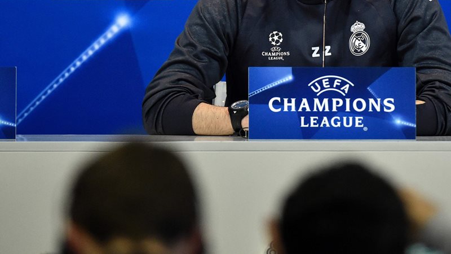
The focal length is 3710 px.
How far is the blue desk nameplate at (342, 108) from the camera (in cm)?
827.1
